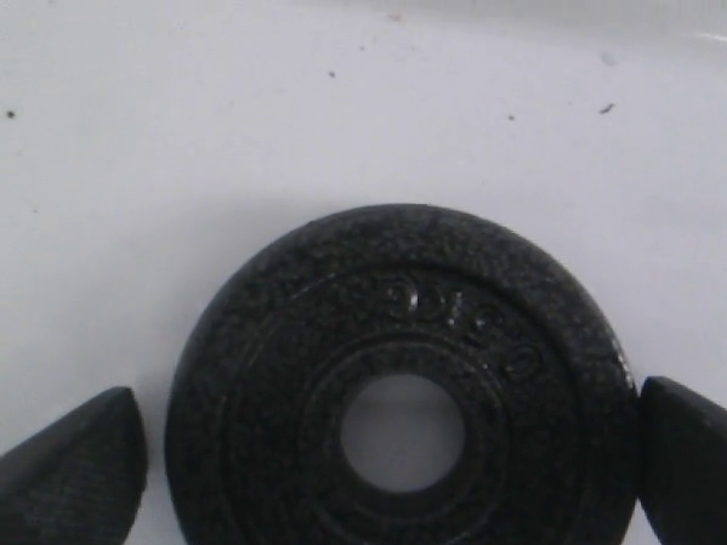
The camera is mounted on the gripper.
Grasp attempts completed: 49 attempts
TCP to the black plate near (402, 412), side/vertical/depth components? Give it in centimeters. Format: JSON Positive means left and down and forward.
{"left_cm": -0.2, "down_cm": -0.6, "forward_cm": -0.1}
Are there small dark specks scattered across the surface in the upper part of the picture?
Yes, there are.
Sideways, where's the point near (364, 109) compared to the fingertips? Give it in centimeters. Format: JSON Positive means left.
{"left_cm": 0.6}
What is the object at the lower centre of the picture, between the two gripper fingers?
It is a round black disc with a central hole, resembling a weight plate.
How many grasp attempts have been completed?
A total of 49 grasp attempts have been completed.
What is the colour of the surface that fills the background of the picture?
White or pale grey
